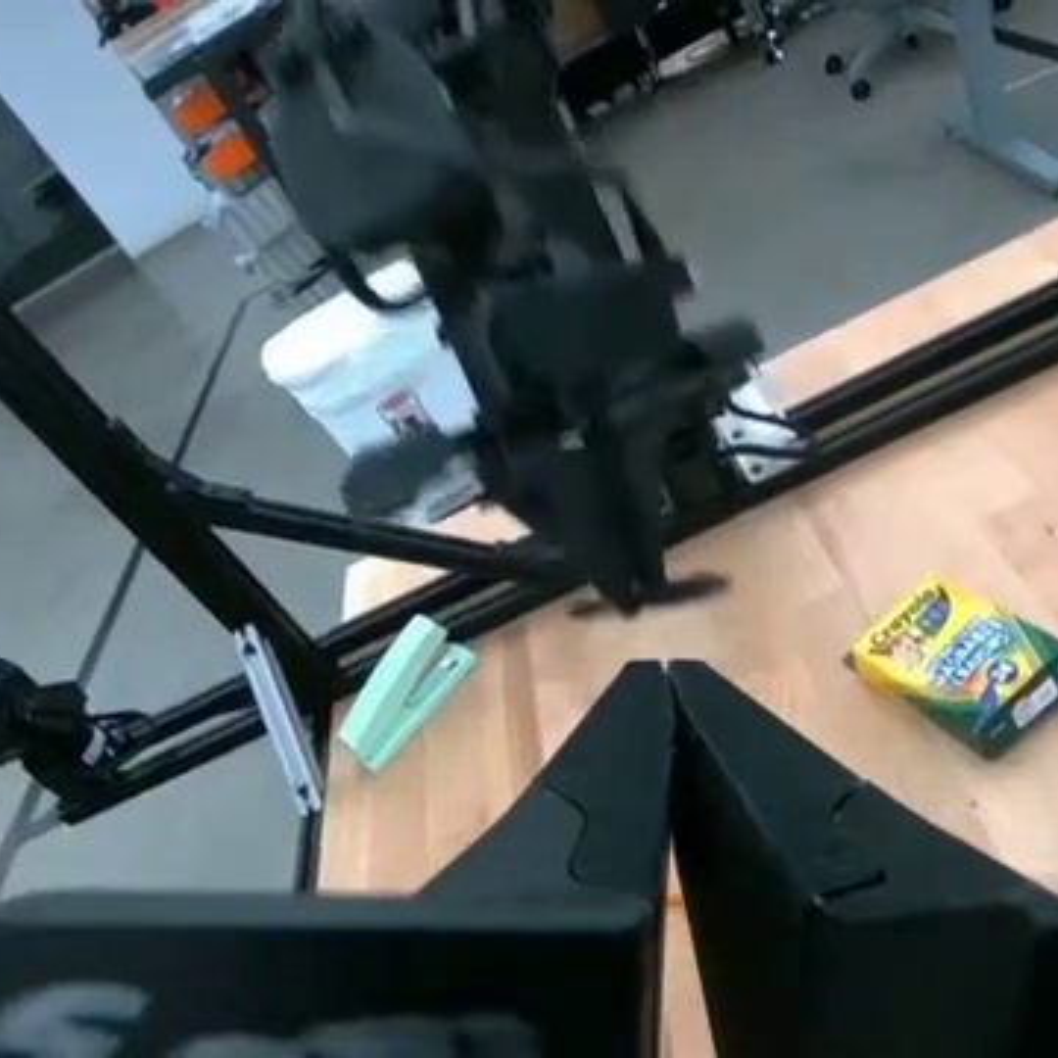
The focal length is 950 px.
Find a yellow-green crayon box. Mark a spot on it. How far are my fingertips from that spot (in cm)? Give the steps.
Where the fingertips would meet: at (661, 698), depth ≈ 10.9 cm
Yellow-green crayon box: at (971, 662), depth ≈ 51.8 cm
Forward = object depth - fingertip depth = 51.8 - 10.9 = 40.9 cm
Right of the fingertips ≈ 20.9 cm
Down from the fingertips ≈ 5.0 cm
Total distance = sqrt(forward^2 + right^2 + down^2) = sqrt(40.9^2 + 20.9^2 + 5.0^2) = 46.2 cm
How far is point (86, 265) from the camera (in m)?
5.74
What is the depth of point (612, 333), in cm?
33.1
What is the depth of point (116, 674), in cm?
281.6
